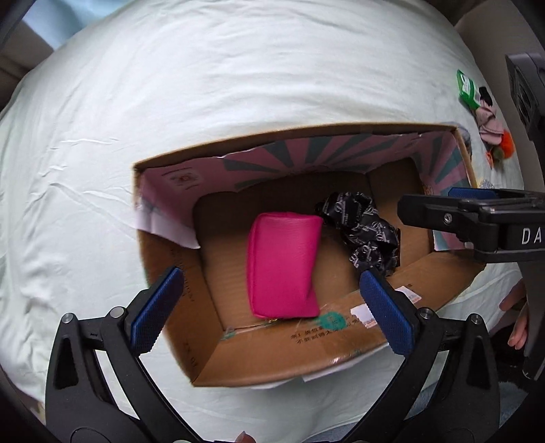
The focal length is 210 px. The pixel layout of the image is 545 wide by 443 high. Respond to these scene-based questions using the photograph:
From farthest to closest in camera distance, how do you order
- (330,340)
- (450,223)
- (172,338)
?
(330,340), (172,338), (450,223)

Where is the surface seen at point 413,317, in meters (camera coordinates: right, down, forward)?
(0.057, 0.042, 0.061)

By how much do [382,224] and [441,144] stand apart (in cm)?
12.3

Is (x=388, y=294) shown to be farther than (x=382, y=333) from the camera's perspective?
No

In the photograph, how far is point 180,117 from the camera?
221 millimetres

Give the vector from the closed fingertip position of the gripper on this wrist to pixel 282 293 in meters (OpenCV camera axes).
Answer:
(0.010, 0.036, 0.039)

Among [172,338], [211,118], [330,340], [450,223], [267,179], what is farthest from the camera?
[211,118]

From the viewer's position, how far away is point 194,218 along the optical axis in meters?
0.20

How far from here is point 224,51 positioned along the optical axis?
23.5 cm

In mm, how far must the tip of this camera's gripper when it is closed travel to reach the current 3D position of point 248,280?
62

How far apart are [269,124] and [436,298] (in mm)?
253

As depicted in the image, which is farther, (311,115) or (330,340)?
(311,115)

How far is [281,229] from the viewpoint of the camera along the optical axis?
180mm

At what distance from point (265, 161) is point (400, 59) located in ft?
1.15

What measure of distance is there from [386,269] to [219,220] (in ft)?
0.58

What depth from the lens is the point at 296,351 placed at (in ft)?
0.45

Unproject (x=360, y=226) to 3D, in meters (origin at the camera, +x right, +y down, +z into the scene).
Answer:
(0.084, 0.014, 0.186)

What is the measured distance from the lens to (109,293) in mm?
193

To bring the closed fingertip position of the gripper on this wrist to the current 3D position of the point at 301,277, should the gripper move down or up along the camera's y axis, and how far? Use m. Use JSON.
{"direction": "down", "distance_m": 0.022}

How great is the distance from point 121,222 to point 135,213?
4.91 inches

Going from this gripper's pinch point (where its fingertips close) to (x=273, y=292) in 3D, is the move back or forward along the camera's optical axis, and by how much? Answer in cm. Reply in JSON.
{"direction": "forward", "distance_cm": 3.9}

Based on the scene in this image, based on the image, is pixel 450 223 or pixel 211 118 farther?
pixel 211 118

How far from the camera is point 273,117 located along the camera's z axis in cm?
22.8

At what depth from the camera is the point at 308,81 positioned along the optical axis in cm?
23.6

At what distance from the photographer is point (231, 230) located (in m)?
0.20

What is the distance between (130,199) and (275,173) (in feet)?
0.56

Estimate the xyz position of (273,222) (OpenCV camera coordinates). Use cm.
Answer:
(0.2, 1.0, 18.2)
